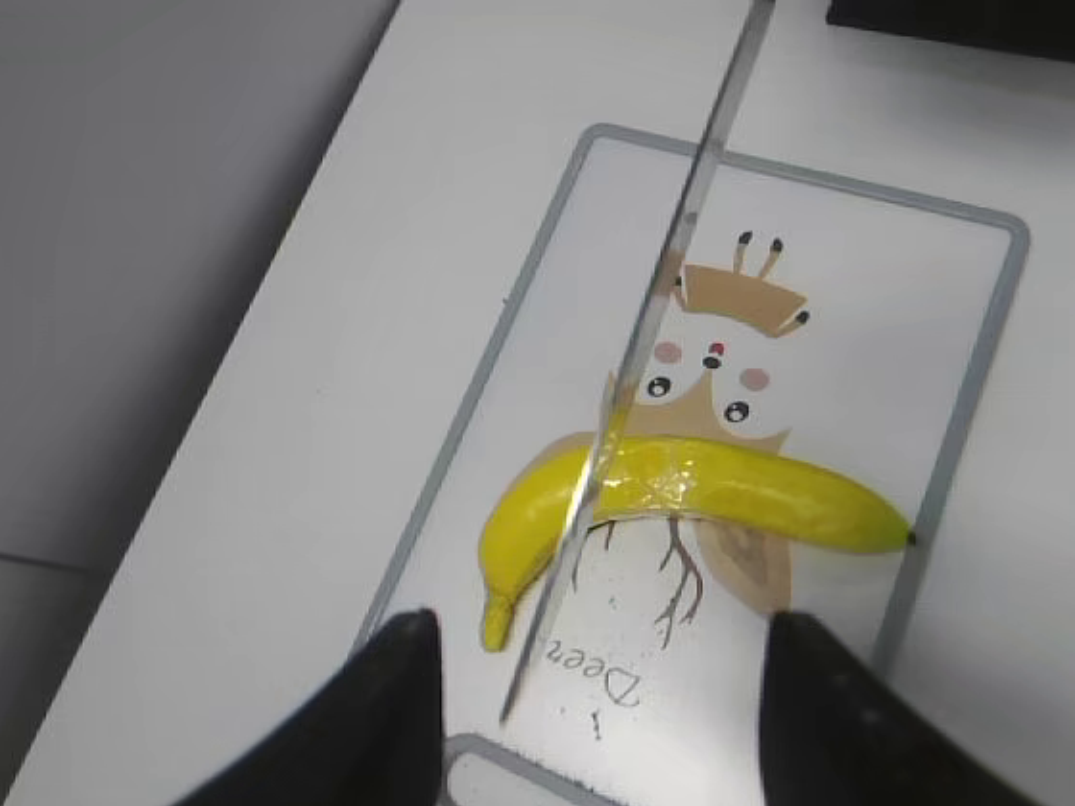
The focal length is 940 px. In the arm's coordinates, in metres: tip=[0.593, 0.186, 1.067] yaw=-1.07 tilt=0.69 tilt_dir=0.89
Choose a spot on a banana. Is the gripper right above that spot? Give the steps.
Banana: pixel (695, 478)
Where the gripper would land: (801, 700)
Gap right in the image ≈ -0.034 m
Gap up in the image ≈ 0.084 m
Image right, in the arm's axes = (cos(yaw), sin(yaw)) = (cos(-1.07), sin(-1.07)) = (0.480, -0.877)
Image up, in the arm's axes = (-sin(yaw), cos(yaw)) = (0.877, 0.480)
Move = gap right × image right + gap up × image up = -0.034 × (0.480, -0.877) + 0.084 × (0.877, 0.480) = (0.057, 0.070) m
Goal = tip + move = (0.593, 0.186) + (0.057, 0.070) = (0.650, 0.256) m
Distance to move = √(0.057² + 0.070²) = 0.090 m
Lined up (within 0.02 m)? 0.090 ≥ 0.02, so no
